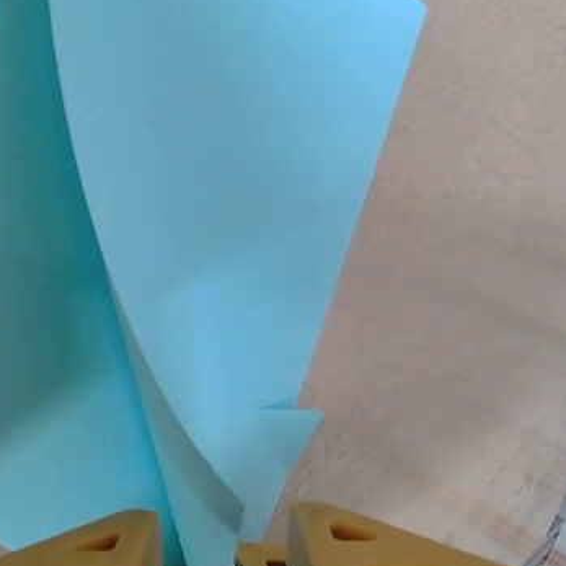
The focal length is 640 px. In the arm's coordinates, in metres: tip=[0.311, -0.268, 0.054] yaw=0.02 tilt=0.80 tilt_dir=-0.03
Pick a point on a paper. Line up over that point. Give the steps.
Paper: at (134, 331)
Where the gripper would land: (75, 419)
Offset right in the picture ≈ 0.014 m
Offset up in the picture ≈ 0.013 m
Picture right, in the arm's axes = (cos(yaw), sin(yaw)) = (cos(0.02), sin(0.02)) = (1.000, 0.020)
Picture up, in the arm's axes = (-sin(yaw), cos(yaw)) = (-0.020, 1.000)
Move = offset right × picture right + offset up × picture up = 0.014 × (1.000, 0.020) + 0.013 × (-0.020, 1.000) = (0.014, 0.013) m
Target = tip + move = (0.311, -0.268) + (0.014, 0.013) = (0.325, -0.255) m
Distance to move = √(0.014² + 0.013²) = 0.019 m
Already lined up (within 0.02 m)? 0.019 < 0.02, so yes
